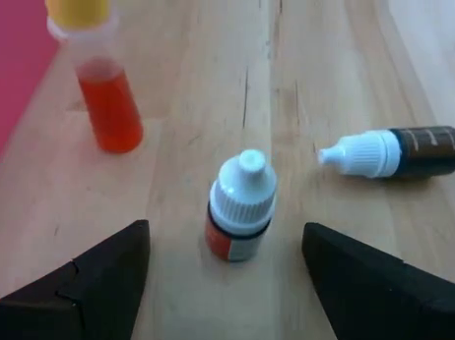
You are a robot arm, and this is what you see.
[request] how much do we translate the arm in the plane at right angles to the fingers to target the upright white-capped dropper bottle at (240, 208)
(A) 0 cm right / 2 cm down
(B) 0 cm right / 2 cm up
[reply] B
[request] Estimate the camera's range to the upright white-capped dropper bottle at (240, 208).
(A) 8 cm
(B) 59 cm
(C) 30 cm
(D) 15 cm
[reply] A
